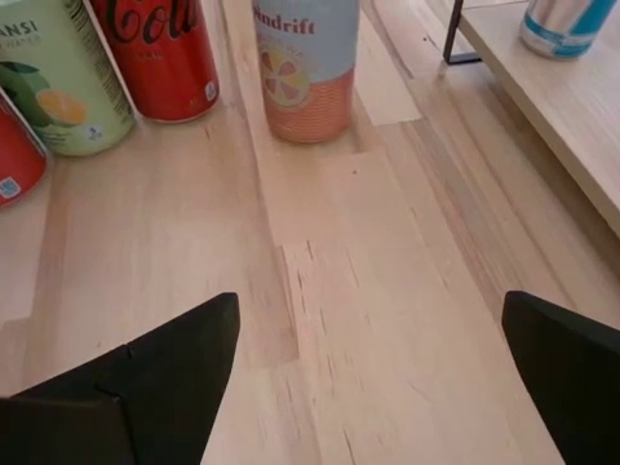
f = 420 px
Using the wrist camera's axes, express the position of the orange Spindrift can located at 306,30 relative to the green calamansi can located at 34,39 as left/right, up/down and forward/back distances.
5.8 inches to the right, 0.4 inches up, 0.5 inches forward
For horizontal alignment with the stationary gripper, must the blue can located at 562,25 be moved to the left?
Yes
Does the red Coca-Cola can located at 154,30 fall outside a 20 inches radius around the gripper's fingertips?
No
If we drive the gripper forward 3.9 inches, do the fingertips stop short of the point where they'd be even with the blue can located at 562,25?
Yes
